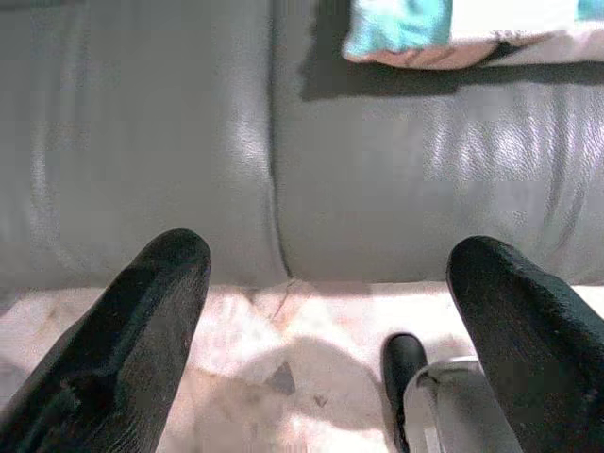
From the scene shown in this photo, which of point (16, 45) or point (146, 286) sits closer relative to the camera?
point (146, 286)

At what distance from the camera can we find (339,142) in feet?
0.832

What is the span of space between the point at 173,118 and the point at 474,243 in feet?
0.731

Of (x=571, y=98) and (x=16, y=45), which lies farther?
(x=16, y=45)

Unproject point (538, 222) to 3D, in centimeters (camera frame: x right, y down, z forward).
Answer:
(14.9, -0.4, 24.9)

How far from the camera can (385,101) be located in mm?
252

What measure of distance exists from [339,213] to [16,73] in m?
0.255

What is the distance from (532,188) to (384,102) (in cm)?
10.8

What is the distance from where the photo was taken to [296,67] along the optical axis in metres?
0.263

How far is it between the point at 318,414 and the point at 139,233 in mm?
534

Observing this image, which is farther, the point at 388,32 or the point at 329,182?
the point at 329,182

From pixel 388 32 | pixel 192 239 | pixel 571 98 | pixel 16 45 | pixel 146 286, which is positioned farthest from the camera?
pixel 16 45

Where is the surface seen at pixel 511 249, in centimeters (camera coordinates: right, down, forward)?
(4.7, 0.5, 8.9)

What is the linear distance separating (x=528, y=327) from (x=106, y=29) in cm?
32.9

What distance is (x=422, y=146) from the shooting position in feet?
0.814

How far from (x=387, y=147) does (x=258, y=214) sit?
9.6 centimetres

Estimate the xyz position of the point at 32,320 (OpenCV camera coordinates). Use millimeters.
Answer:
(-544, 183, 761)

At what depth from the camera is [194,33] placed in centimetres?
27.0

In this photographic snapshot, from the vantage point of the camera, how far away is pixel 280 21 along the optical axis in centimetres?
27.0

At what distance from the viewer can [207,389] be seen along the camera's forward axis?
0.700 metres

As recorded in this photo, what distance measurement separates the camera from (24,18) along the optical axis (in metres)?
0.303

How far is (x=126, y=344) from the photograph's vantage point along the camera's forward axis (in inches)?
2.37

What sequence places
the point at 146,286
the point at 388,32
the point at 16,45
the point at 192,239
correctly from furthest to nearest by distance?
1. the point at 16,45
2. the point at 388,32
3. the point at 192,239
4. the point at 146,286
